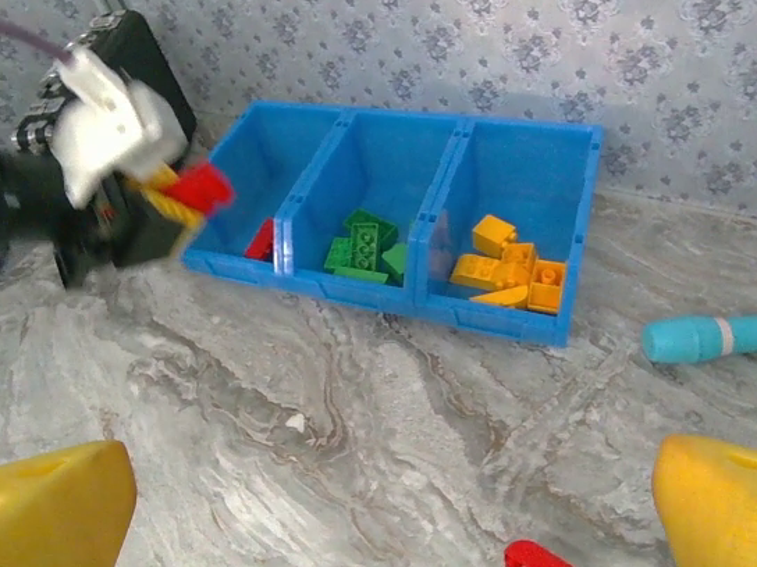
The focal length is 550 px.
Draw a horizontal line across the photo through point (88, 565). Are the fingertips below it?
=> No.
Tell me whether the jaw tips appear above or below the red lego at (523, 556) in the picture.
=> In the picture, the jaw tips are above the red lego at (523, 556).
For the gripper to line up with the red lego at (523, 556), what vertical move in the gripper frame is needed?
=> 31 cm down relative to the gripper axis.
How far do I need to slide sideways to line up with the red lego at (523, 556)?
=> Best guess: 10 cm to the right.
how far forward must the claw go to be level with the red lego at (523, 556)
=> Approx. 21 cm.
